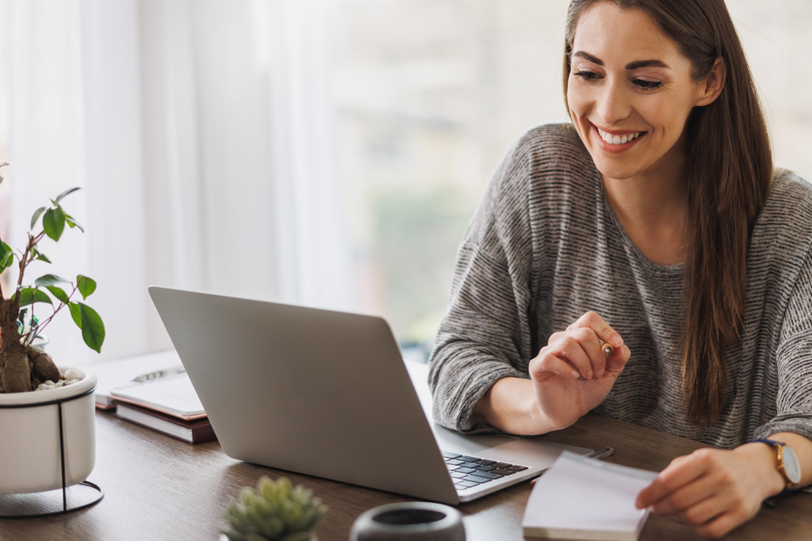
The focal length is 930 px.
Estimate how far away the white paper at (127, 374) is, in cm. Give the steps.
Edge pixels: (95, 388), (183, 368)
True size ≈ 13.9 cm
Size in pixels = sqrt((183 - 95)^2 + (388 - 368)^2) = 90 px
Depth = focal length * true size / size in pixels = 930 * 13.9 / 90 = 143.6 cm
